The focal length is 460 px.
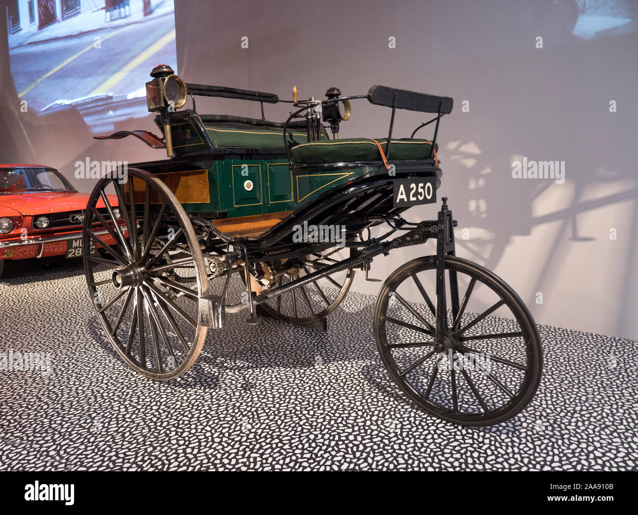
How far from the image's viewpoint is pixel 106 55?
6008 mm

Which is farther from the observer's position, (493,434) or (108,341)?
(108,341)

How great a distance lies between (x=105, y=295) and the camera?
3666mm

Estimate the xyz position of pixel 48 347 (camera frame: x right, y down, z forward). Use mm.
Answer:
(-1561, 520, 2631)

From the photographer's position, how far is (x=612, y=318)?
8.34 feet

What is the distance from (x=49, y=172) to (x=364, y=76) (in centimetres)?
356

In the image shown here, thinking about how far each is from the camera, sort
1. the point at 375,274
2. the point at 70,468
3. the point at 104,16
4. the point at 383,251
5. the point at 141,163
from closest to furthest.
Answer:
1. the point at 70,468
2. the point at 383,251
3. the point at 141,163
4. the point at 375,274
5. the point at 104,16

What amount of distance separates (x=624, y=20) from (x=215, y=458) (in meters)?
2.79

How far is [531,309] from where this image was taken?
2.82 m

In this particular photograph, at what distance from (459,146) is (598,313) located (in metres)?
1.30

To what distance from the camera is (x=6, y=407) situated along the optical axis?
1991mm

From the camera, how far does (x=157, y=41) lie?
17.1 feet

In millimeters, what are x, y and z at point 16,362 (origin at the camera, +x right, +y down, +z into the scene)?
(-1616, 563, 2436)

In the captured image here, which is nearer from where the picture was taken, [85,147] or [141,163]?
[141,163]

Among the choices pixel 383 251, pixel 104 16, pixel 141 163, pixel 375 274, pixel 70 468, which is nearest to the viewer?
pixel 70 468

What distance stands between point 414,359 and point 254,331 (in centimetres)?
103

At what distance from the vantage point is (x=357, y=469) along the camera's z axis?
1537mm

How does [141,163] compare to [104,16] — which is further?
[104,16]

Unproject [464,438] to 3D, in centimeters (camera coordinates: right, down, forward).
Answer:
(54, 67, 168)

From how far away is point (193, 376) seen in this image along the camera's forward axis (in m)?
2.25

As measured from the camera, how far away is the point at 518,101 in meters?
2.71

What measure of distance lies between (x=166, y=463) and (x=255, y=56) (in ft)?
11.8

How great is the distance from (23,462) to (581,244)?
283cm
